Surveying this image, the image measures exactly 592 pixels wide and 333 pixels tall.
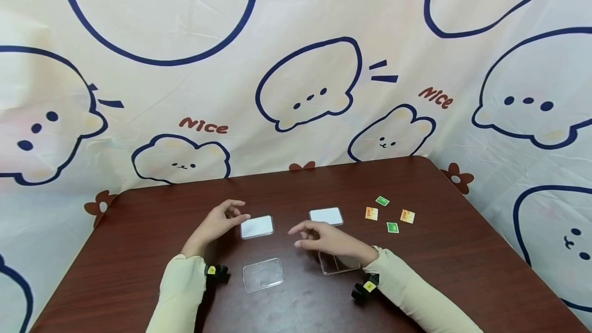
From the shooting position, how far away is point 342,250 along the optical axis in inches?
15.60

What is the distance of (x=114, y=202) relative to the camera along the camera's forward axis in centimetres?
62.6

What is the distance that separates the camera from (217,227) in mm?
448

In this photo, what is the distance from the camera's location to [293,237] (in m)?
0.538

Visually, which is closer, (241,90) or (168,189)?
(241,90)

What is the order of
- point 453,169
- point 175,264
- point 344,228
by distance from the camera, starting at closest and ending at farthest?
point 175,264 → point 344,228 → point 453,169

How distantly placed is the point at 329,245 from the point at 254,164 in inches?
15.06

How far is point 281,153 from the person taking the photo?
2.199ft

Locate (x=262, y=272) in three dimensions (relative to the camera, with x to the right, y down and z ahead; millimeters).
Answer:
(-83, 249, 471)

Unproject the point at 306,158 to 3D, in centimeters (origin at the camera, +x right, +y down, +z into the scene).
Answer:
(1.5, -2.9, 69.3)

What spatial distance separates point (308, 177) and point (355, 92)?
1.009 feet

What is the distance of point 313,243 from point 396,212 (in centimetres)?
28.6

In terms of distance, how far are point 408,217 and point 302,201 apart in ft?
0.920

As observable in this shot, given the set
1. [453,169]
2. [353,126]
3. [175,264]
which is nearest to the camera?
[175,264]

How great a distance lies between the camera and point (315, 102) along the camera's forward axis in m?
0.567

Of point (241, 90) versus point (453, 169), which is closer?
point (241, 90)

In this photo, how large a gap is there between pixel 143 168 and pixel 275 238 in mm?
411

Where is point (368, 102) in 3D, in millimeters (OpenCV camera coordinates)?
(178, -190, 583)

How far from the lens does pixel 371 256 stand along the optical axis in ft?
1.283

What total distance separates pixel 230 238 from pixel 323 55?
19.89 inches

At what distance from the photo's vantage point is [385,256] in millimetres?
384

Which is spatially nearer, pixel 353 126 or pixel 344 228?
pixel 344 228

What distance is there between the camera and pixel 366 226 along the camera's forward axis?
1.816 feet
